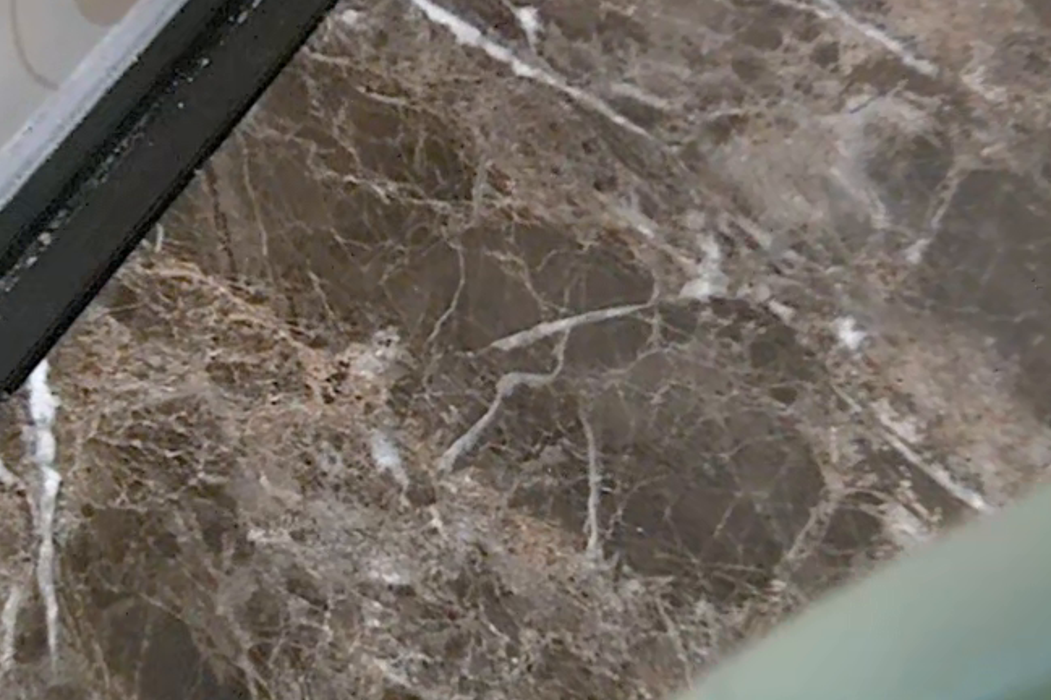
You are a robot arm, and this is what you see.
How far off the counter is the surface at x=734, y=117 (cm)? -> 0.0
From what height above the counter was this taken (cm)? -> 27.9
